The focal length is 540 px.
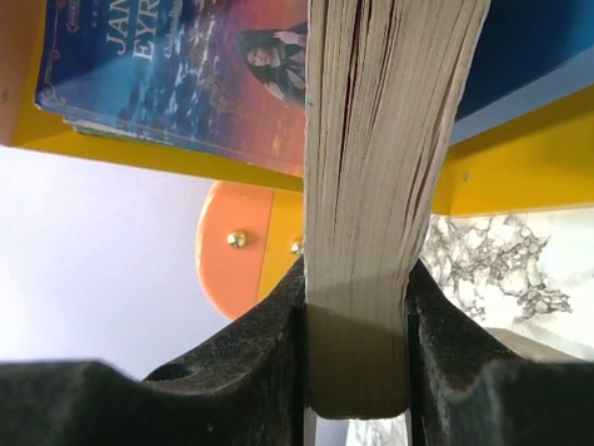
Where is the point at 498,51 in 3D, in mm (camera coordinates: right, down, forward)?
(56, -48, 142)

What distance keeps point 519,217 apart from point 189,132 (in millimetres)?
249

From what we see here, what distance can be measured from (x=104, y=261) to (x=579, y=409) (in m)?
0.887

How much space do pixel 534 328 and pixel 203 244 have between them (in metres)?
0.409

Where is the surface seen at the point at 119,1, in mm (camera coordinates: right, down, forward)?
(-107, -135, 346)

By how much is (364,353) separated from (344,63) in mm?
59

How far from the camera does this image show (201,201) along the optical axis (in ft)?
2.857

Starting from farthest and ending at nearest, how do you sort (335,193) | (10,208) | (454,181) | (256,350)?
(10,208)
(454,181)
(335,193)
(256,350)

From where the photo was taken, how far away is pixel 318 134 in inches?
4.04

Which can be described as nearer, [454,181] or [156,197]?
[454,181]

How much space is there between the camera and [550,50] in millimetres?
114

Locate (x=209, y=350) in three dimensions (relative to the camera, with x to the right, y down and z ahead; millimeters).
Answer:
(-13, 19, 86)

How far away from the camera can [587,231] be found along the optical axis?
31.2 centimetres

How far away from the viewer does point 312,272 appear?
11.2cm

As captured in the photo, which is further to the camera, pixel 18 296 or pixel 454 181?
pixel 18 296

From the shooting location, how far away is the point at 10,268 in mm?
857

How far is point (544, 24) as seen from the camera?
0.389 feet

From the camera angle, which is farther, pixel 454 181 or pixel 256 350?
pixel 454 181

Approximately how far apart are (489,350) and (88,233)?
851mm

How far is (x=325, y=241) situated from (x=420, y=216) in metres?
0.020

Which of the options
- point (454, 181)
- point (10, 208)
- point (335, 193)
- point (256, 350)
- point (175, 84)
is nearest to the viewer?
point (256, 350)

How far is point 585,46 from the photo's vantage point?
0.100m

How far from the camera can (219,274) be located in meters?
0.668
